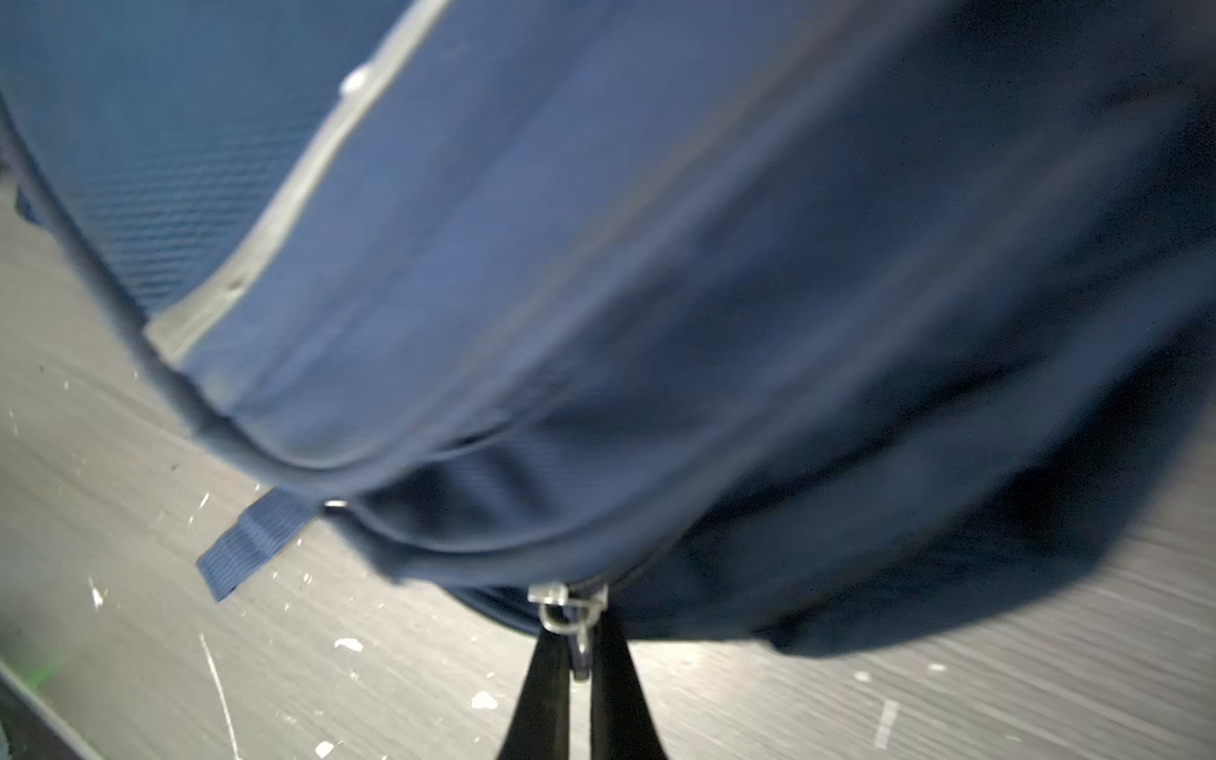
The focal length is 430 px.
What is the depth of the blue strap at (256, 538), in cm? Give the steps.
Real size ≈ 2.8 cm
Edge pixels: (238, 519), (273, 556)
Apparent size = √((273 − 238)² + (556 − 519)²) = 51 px
Depth = focal length × real size / apparent size = 430 × 2.8 / 51 = 23.6 cm
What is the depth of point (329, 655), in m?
0.217
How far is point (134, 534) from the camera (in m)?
0.260
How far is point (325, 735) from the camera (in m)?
0.222
